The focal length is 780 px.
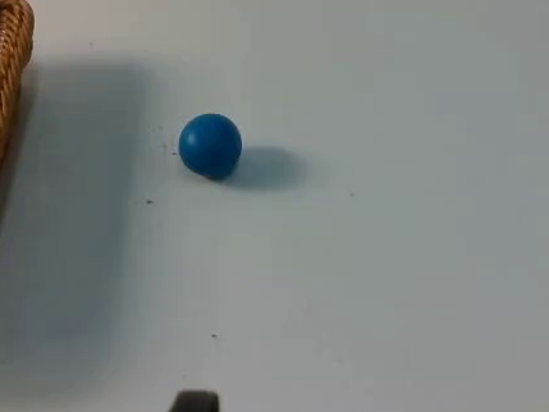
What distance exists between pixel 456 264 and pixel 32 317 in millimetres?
253

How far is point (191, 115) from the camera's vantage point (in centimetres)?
57.3

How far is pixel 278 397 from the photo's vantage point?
1.356 feet

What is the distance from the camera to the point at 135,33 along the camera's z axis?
646mm

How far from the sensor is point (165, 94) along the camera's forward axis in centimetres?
59.0

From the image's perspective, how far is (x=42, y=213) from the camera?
1.678 ft

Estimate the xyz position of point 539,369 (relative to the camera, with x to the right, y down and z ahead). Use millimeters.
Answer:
(141, 87, 420)

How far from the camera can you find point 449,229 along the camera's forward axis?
489 mm

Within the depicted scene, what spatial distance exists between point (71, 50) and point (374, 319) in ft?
1.14

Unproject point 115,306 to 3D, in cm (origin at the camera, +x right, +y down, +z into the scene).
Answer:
(-9.4, 6.0, 45.8)

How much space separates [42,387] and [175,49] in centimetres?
30.9

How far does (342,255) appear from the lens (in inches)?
18.82

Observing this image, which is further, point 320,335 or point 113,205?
point 113,205

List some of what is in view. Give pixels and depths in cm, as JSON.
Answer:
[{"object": "ball", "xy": [210, 146], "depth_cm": 50.0}]

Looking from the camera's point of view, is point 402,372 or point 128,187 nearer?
point 402,372

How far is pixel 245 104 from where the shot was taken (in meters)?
0.58

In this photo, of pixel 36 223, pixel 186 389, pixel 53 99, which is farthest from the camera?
pixel 53 99

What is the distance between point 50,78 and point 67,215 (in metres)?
0.15
